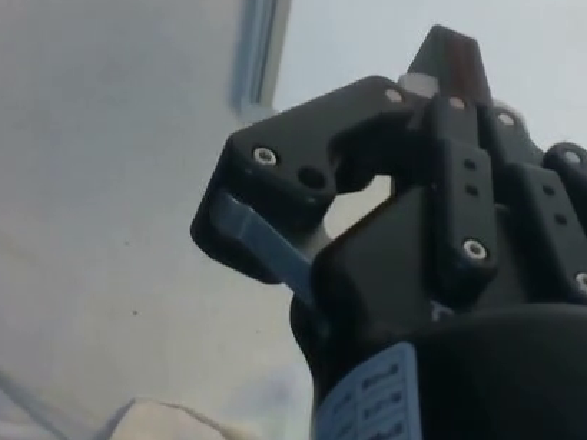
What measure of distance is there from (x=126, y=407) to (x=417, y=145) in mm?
560

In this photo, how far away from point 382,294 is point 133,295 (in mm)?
490

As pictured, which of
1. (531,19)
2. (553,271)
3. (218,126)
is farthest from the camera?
(218,126)

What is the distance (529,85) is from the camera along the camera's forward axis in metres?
0.450

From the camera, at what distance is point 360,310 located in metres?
0.131

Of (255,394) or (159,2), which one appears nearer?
(159,2)

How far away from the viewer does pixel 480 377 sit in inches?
4.23

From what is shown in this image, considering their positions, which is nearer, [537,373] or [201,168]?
[537,373]

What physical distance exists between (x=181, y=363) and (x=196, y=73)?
0.267 metres

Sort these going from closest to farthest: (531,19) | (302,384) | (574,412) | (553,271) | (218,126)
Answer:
(574,412) → (553,271) → (531,19) → (218,126) → (302,384)

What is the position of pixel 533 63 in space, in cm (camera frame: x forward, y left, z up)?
(44.0, -12.3, 8.0)

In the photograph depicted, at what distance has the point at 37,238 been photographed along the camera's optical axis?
572 millimetres

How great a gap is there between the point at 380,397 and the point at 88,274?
1.647ft

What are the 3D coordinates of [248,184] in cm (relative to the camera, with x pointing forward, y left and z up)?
(15.3, 0.8, 0.6)

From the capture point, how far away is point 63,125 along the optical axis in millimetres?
501

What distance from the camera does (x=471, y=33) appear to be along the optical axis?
1.413ft

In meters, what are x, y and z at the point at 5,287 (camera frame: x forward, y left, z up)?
(0.611, 0.196, -0.046)

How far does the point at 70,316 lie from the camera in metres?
0.628

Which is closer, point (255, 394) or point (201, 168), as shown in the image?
point (201, 168)

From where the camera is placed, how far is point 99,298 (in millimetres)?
611

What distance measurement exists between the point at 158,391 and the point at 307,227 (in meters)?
0.554

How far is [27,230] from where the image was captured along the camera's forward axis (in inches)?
22.32

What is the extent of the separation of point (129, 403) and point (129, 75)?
316mm
